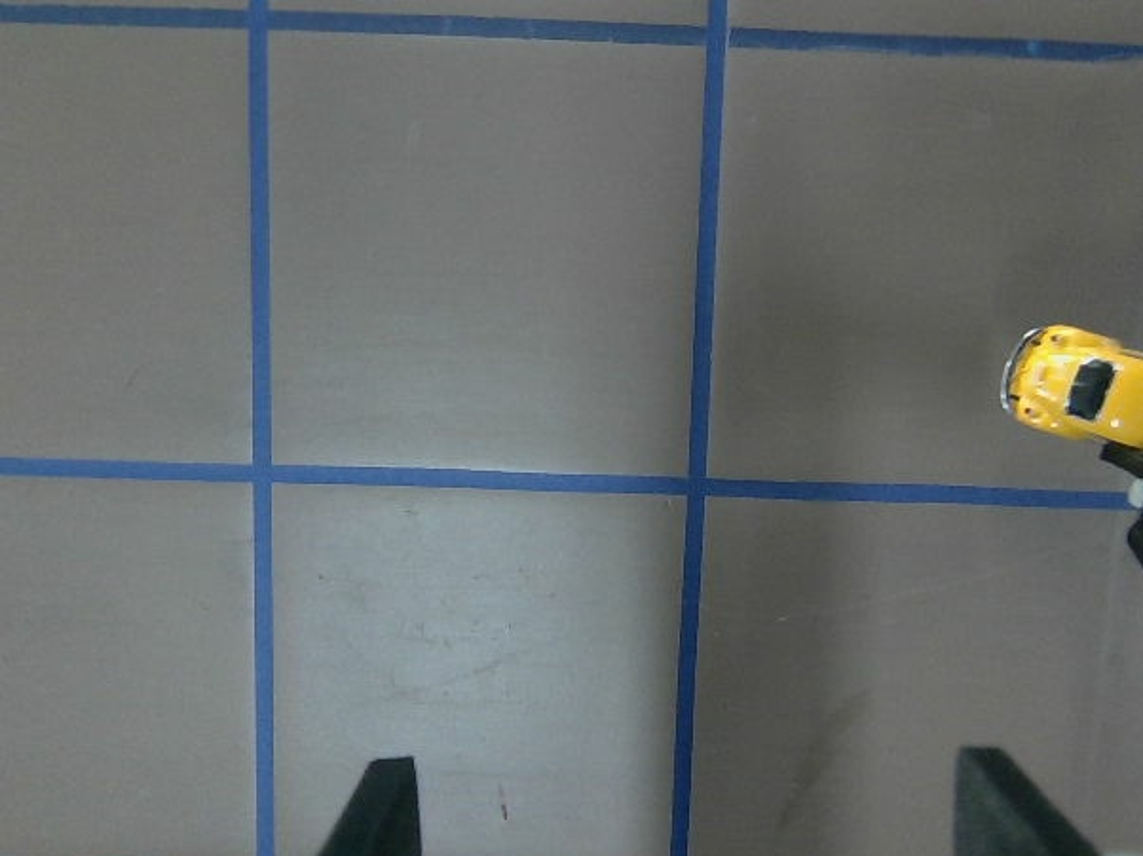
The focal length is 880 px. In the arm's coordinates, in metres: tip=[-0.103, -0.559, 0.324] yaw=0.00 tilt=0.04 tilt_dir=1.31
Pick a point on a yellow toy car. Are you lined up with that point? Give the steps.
Yellow toy car: at (1073, 384)
Spot straight below the gripper: (633, 520)
Offset right in the image ≈ 0.184 m
Offset up in the image ≈ 0.070 m
Image right, in the arm's axes = (cos(yaw), sin(yaw)) = (cos(0.00), sin(0.00)) = (1.000, 0.000)
Image up, in the arm's axes = (-sin(yaw), cos(yaw)) = (0.000, 1.000)
Move = offset right · image right + offset up · image up = 0.184 · (1.000, 0.000) + 0.070 · (0.000, 1.000) = (0.184, 0.070) m
Goal = tip + move = (-0.103, -0.559) + (0.184, 0.070) = (0.081, -0.489) m
Distance to move = √(0.184² + 0.070²) = 0.197 m
Lined up (within 0.02 m)? 0.197 ≥ 0.02, so no
